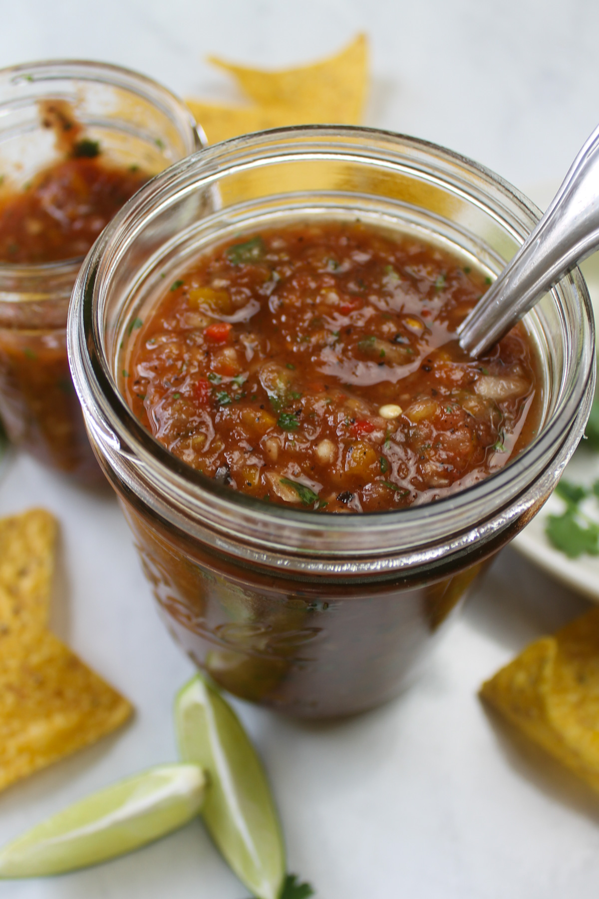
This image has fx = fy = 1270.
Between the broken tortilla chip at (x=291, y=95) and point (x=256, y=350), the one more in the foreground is point (x=256, y=350).
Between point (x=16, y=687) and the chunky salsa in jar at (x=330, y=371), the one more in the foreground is the chunky salsa in jar at (x=330, y=371).
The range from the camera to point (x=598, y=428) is 282 millimeters.
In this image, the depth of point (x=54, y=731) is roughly 251 millimeters.
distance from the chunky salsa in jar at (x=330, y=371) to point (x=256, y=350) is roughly 14 millimeters
